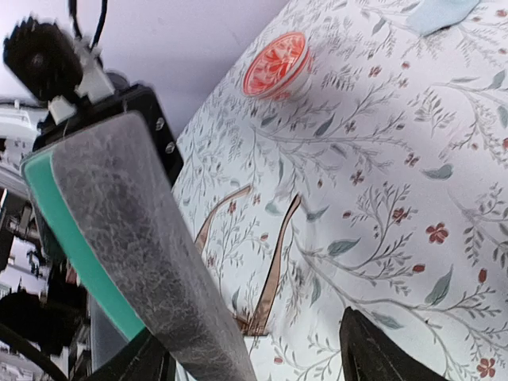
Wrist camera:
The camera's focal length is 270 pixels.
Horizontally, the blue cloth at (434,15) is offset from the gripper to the right.
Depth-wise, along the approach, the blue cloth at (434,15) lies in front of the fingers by 22 cm.
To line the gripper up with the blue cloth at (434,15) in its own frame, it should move 21 cm to the right and 18 cm up.
